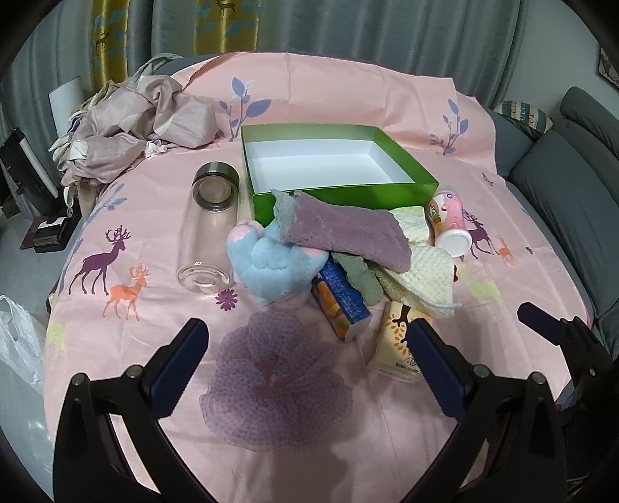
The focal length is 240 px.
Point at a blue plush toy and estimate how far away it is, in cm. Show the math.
Pixel: (278, 269)
Opposite edges: (227, 238), (309, 288)
Size in the image = √((309 − 227)² + (288 − 238)²) = 96 px
Real size ≈ 8.6 cm
Distance = focal length × real size ÷ size in the image = 240 × 8.6 ÷ 96 = 21.5 cm
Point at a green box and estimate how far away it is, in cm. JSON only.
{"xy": [321, 161], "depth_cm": 42.5}
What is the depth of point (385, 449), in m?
0.148
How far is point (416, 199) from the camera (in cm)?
32.0
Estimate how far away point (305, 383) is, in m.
0.162
